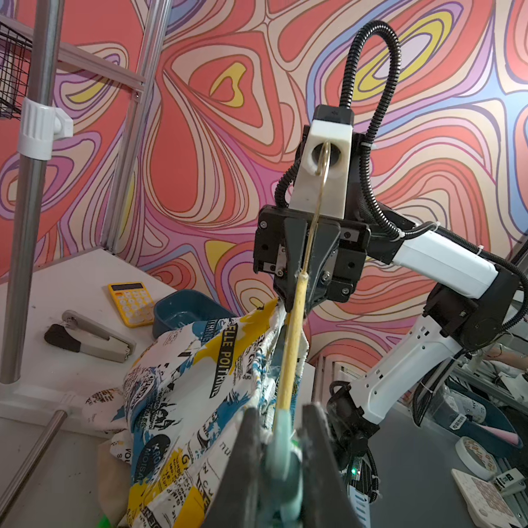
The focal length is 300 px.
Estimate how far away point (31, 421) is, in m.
0.428
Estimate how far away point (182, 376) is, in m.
0.346
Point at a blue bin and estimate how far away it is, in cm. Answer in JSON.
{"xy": [186, 306], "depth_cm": 77.4}
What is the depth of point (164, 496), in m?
0.272
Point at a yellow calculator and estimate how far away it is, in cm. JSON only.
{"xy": [133, 301], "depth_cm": 72.1}
